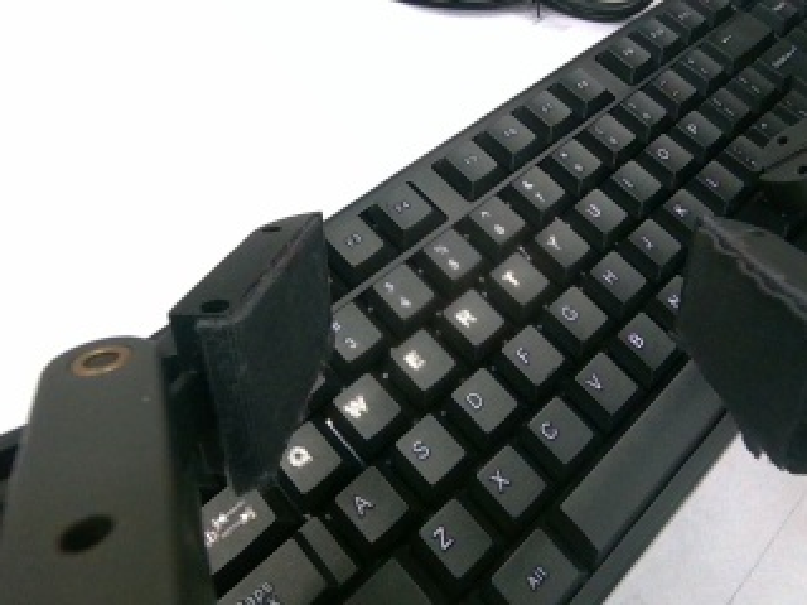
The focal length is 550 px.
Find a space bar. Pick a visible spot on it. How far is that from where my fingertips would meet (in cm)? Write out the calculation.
Where the fingertips would meet: at (493, 278), depth ≈ 10.8 cm
Space bar: at (619, 487), depth ≈ 13.9 cm
Forward = object depth − fingertip depth = 13.9 − 10.8 = 3.1 cm
Right of the fingertips ≈ 3.3 cm
Down from the fingertips ≈ 5.2 cm
Straight-line distance = √(forward² + right² + down²) = √(3.1² + 3.3² + 5.2²) = 6.9 cm
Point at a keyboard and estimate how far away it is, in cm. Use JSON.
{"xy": [508, 444], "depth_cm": 14.0}
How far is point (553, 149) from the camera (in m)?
0.19
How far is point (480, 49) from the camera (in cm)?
23.6
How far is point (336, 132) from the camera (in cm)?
20.6
